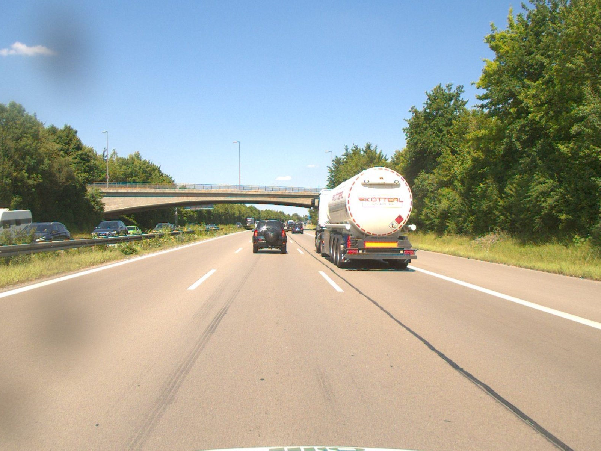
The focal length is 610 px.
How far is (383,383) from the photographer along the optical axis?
5.79 metres

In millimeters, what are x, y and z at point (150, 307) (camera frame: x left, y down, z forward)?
(2706, 1415, 10874)

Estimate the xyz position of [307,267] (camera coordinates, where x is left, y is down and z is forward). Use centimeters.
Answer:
(-26, 141, 2166)

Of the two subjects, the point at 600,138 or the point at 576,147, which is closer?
the point at 600,138

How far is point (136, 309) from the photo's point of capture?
10.5 m

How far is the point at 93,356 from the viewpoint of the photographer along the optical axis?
6851 mm

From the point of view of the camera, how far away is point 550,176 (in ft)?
105

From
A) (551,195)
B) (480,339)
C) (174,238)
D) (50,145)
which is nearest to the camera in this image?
(480,339)

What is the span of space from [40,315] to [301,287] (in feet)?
21.4

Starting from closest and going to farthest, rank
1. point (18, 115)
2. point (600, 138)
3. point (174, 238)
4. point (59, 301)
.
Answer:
point (59, 301)
point (600, 138)
point (174, 238)
point (18, 115)

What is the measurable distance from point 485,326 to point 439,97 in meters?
49.2

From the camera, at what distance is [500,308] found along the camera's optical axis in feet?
37.4

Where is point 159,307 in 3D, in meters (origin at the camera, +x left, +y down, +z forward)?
(2.53, 1.41, 10.84)

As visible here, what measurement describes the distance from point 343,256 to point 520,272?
5.90 metres

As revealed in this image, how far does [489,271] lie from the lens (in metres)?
20.3

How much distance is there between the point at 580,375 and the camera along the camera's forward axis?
637 centimetres

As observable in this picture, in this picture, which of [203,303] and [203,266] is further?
[203,266]

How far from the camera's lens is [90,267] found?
19885mm

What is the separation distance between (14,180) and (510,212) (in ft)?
187

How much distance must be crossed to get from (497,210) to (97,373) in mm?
35125

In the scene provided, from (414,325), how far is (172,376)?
450 centimetres

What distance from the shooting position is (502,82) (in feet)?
118

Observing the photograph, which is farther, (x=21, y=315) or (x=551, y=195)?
(x=551, y=195)
